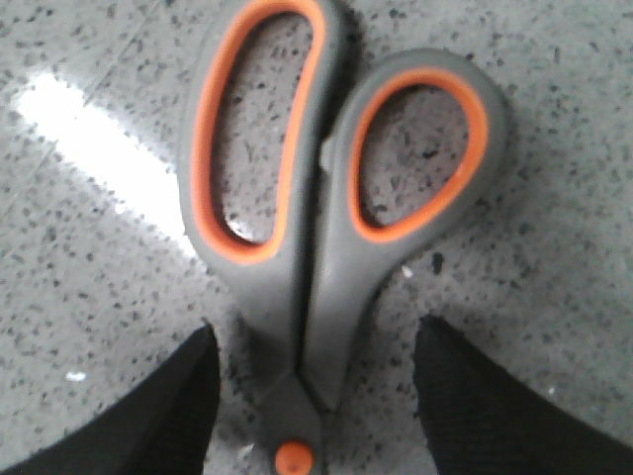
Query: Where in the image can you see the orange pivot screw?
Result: (295, 460)
